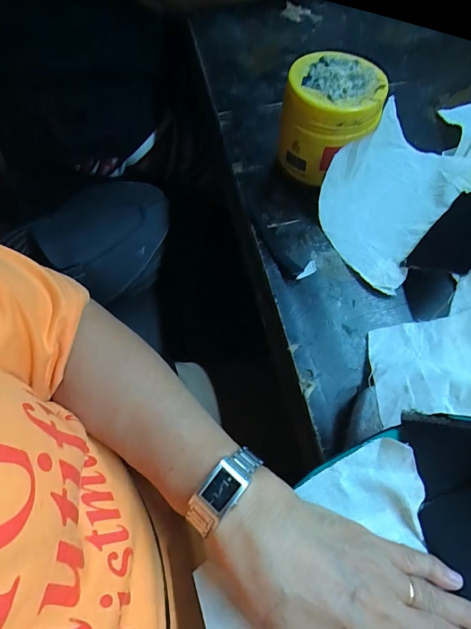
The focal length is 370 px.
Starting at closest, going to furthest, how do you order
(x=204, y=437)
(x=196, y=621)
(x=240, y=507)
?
1. (x=240, y=507)
2. (x=204, y=437)
3. (x=196, y=621)

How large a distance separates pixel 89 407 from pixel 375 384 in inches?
8.51

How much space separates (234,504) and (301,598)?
0.059 meters

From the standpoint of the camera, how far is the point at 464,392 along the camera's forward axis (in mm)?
277

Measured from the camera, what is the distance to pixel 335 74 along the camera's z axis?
32.4cm

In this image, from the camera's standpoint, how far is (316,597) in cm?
20.1

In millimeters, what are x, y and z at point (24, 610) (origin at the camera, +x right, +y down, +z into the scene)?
(-91, 128, 160)

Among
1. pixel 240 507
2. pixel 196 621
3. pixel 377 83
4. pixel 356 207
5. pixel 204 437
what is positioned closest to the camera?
pixel 240 507

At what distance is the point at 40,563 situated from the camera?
16.6 cm

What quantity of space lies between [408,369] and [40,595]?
0.277 meters

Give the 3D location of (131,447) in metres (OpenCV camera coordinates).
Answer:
(-0.071, 0.090, 0.251)

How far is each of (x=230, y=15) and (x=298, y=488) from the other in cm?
57.6

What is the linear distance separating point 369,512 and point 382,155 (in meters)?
0.342

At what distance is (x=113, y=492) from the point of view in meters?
0.241

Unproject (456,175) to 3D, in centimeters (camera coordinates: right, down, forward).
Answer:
(22.7, -14.3, 38.1)

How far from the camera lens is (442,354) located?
0.321m

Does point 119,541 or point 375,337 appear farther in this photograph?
point 375,337

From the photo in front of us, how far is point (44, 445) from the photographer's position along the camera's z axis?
0.622 ft

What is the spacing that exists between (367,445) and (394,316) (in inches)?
5.39

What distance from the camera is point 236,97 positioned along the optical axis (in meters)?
0.442

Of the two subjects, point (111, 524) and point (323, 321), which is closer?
point (111, 524)

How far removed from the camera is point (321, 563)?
0.209m

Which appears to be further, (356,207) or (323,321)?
(356,207)
